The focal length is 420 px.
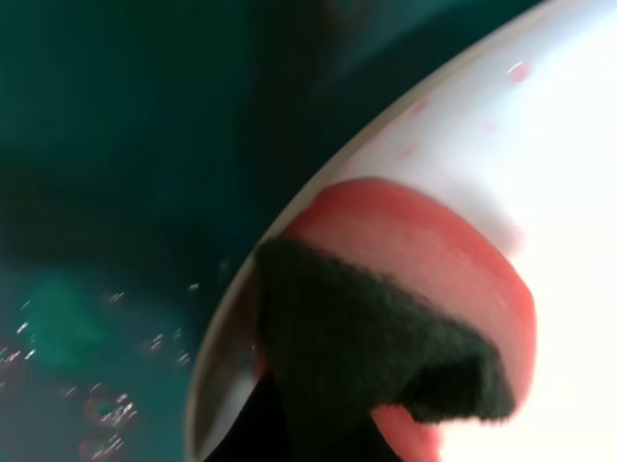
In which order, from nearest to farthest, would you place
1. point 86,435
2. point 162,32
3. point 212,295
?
point 162,32 → point 212,295 → point 86,435

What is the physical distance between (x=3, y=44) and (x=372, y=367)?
0.08 meters

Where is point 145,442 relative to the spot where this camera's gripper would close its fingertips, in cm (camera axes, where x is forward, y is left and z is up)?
(1.4, 4.1, -2.2)

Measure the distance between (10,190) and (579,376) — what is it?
0.419 feet

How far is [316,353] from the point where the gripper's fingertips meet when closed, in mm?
27

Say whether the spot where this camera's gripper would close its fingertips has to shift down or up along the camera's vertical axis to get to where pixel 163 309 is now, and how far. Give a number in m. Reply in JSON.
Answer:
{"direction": "up", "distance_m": 0.017}

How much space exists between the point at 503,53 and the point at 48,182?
79 millimetres

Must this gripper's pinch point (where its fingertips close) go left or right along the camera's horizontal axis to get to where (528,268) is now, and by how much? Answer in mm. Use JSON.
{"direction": "right", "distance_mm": 46}

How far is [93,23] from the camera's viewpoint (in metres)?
0.06

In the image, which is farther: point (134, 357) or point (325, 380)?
point (134, 357)

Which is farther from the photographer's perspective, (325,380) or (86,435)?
(86,435)

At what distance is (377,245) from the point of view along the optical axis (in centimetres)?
7.4

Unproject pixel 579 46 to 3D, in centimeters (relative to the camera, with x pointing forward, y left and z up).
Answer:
(6.4, -4.1, 2.8)

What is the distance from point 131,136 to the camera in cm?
6.9

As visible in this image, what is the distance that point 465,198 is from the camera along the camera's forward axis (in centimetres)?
7.6

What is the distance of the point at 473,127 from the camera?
0.227ft

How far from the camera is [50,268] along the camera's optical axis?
0.267 ft

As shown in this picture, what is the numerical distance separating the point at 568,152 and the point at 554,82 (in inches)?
0.50

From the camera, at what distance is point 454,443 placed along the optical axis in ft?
0.37

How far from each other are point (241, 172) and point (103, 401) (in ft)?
0.23

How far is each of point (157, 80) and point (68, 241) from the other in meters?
0.04

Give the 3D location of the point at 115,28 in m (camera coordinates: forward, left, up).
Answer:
(0.061, 0.029, 0.030)

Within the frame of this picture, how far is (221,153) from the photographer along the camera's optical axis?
7.1 centimetres

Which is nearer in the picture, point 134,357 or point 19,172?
point 19,172

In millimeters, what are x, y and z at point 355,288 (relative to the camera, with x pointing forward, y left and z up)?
(73, -8, -10)

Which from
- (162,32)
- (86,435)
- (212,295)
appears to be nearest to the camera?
(162,32)

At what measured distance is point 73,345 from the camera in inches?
3.58
